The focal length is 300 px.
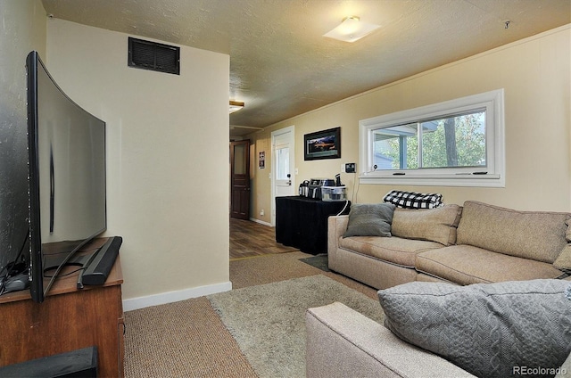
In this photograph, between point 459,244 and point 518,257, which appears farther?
point 459,244

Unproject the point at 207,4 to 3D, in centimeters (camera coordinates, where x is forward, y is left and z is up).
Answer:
(201, 52, 123)

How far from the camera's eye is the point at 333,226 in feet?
11.2

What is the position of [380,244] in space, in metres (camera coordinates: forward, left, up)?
(2.85, -0.89, -0.52)

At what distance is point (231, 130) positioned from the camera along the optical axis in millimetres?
7195

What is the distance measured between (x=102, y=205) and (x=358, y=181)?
126 inches

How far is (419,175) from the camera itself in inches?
138

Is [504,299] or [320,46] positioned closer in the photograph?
[504,299]

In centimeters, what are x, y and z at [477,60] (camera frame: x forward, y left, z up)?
(289, -183, 123)

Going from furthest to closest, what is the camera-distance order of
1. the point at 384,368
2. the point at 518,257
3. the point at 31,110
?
1. the point at 518,257
2. the point at 31,110
3. the point at 384,368

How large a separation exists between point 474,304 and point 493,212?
2.19 meters

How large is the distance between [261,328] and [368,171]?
275 centimetres

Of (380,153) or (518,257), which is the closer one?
(518,257)

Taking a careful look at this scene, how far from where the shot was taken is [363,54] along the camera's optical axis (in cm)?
288

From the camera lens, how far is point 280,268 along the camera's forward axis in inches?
138

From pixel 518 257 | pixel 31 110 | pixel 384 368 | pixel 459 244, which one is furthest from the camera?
pixel 459 244

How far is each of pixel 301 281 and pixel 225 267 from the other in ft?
2.53

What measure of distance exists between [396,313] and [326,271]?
276 cm

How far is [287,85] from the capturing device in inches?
151

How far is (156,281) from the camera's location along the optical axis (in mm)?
2566

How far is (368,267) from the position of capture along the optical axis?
2.90 metres

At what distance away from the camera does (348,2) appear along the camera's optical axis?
2.01m

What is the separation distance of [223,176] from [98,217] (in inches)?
42.9
